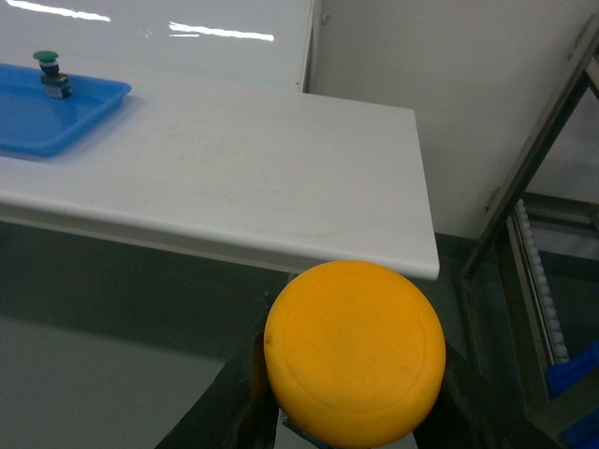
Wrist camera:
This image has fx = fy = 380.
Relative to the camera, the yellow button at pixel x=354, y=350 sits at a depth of 7 centimetres.
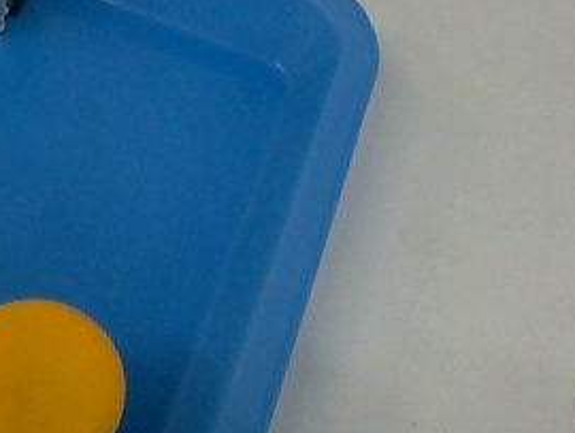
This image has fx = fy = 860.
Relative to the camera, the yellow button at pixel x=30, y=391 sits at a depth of 17 centimetres.
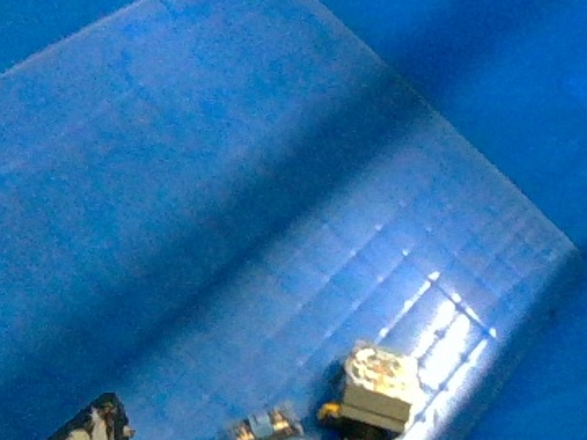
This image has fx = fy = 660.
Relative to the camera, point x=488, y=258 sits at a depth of 37 centimetres.
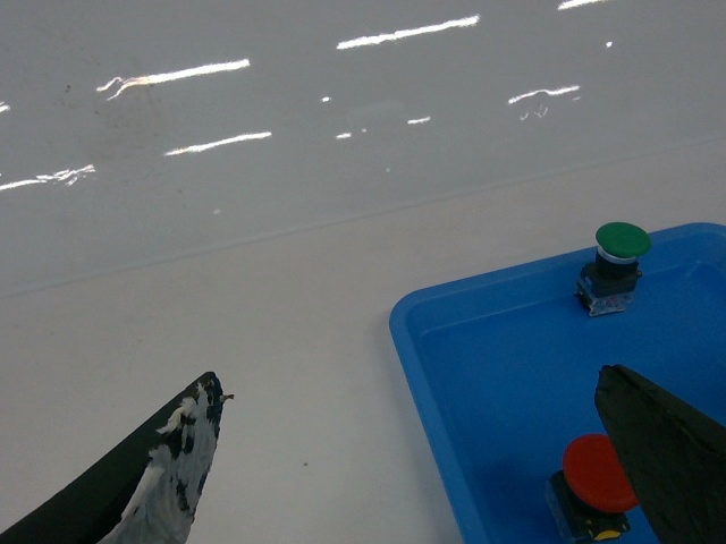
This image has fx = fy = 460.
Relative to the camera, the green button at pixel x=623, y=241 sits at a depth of 34 centimetres.
